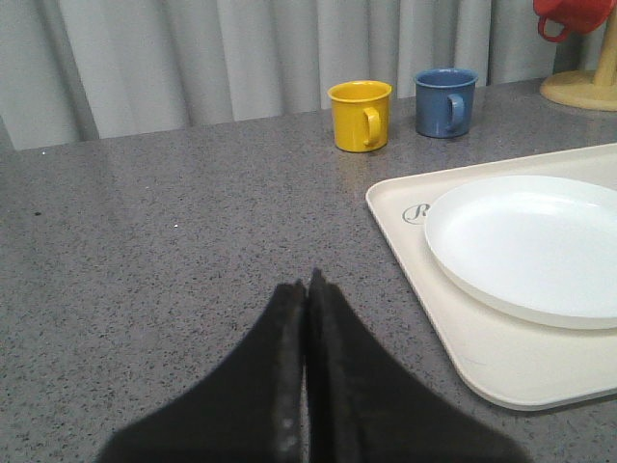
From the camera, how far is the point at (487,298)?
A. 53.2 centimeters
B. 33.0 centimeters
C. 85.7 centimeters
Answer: B
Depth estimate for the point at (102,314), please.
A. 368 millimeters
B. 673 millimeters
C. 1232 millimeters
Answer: A
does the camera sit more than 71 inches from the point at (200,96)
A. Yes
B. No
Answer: B
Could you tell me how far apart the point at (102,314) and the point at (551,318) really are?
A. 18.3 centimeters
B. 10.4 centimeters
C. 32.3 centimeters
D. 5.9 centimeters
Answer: C
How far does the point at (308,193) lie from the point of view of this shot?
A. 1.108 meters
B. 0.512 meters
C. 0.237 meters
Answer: B
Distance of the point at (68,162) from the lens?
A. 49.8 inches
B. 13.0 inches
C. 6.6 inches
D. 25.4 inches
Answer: D
